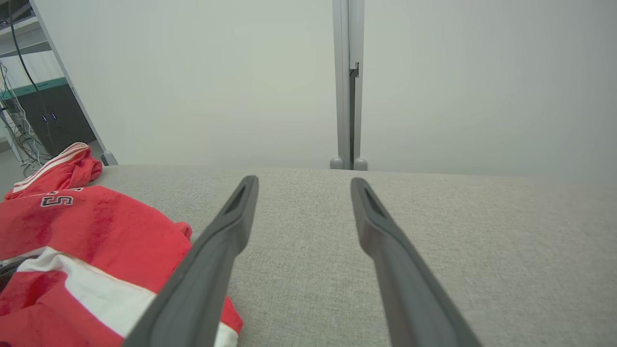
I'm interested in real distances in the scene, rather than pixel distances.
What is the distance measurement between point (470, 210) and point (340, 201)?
6.35 inches

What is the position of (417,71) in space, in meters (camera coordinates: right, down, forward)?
(0.254, -0.231, 0.539)

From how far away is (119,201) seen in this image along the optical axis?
0.703 feet

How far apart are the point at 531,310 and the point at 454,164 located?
0.51 m

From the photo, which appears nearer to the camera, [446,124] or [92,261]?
[92,261]

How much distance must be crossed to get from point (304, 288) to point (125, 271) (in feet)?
0.49

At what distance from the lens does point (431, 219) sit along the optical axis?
276 millimetres

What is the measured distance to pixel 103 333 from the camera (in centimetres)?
14.7

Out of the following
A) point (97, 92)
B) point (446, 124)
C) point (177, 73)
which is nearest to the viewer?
point (446, 124)

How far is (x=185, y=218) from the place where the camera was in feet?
1.04

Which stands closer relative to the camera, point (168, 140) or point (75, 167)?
point (75, 167)

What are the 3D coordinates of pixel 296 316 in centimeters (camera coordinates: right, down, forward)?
(-0.9, 12.0, 19.2)

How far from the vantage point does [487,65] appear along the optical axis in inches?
19.51

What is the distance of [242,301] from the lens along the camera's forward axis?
207mm

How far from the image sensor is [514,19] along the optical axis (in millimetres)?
443

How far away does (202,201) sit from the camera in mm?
353

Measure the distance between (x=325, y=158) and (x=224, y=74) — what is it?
0.38m

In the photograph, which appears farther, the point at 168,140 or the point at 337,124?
the point at 168,140

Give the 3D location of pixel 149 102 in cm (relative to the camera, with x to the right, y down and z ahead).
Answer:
(-53.8, -23.3, 78.9)

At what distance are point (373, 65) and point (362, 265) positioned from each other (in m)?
0.49

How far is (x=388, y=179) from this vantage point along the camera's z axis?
0.37 metres

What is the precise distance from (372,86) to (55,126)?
80.82 inches

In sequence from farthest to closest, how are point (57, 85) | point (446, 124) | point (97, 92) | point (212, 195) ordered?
point (57, 85), point (97, 92), point (446, 124), point (212, 195)
